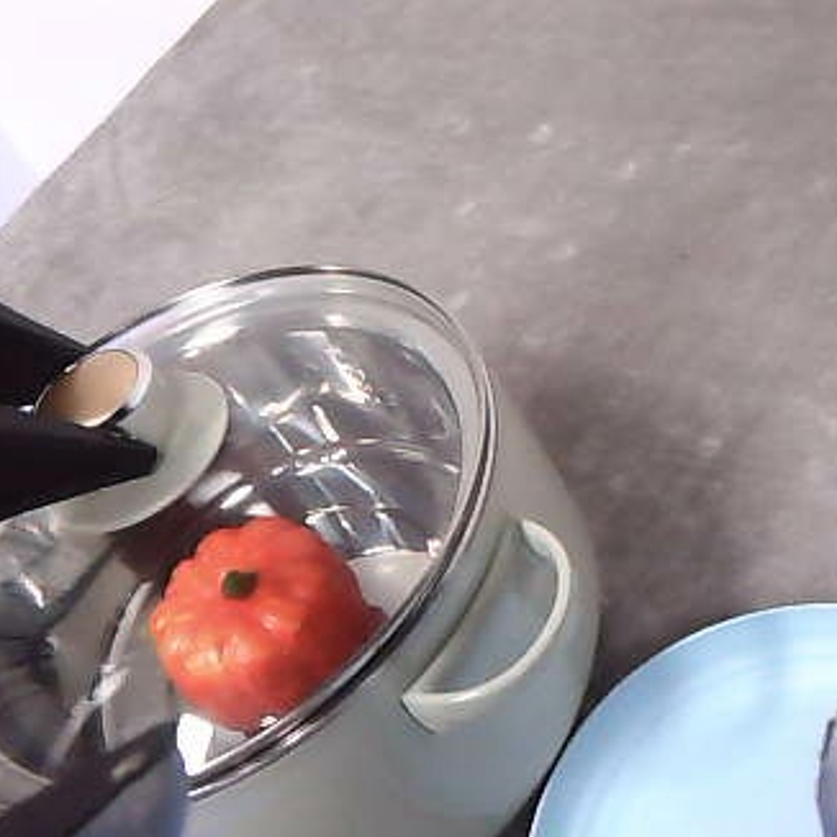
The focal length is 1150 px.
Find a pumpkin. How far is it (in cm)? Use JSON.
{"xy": [260, 622], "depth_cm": 40.8}
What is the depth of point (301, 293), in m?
0.47
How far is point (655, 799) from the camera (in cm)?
43.1
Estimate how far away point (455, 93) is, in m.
0.77
